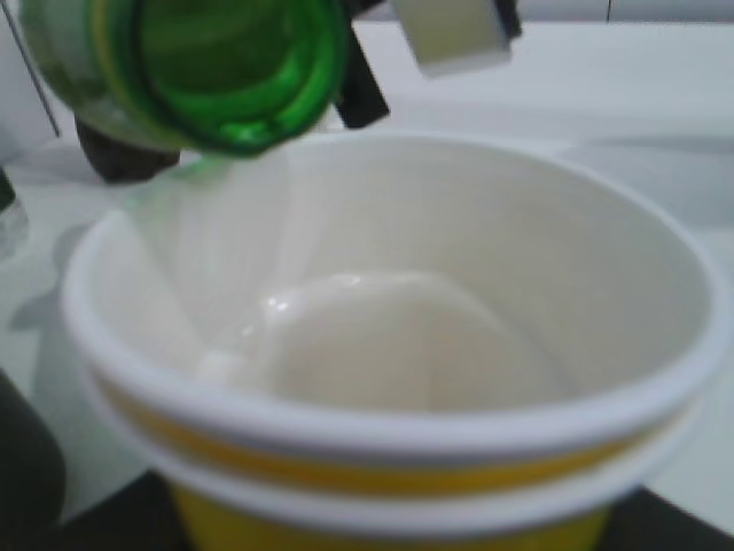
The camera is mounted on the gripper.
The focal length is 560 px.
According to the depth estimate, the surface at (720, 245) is 26.7 centimetres from the camera.
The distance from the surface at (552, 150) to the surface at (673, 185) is 7.6 centimetres.
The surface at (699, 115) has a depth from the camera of 38.3 centimetres.
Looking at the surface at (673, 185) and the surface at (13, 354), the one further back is the surface at (673, 185).
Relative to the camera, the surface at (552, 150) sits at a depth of 36.4 centimetres.
